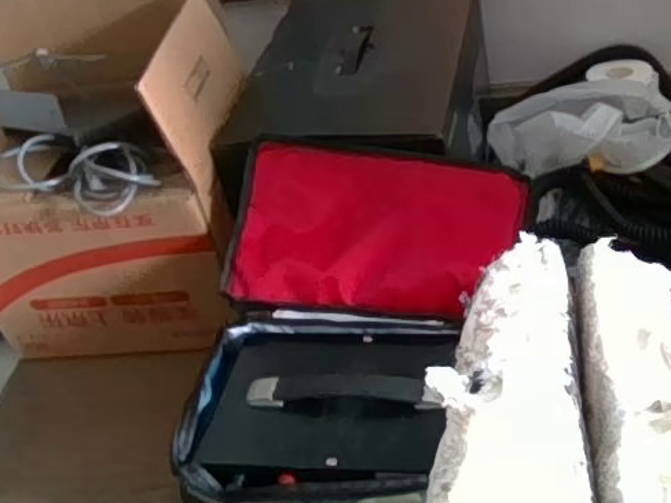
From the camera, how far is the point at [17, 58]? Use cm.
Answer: 118.7cm
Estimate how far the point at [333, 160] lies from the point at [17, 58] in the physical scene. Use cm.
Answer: 47.0cm
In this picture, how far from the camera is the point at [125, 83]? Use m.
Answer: 1.157m
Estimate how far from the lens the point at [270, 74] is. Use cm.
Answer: 108.8cm
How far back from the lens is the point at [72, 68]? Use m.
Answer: 1.174m
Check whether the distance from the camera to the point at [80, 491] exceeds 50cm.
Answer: Yes
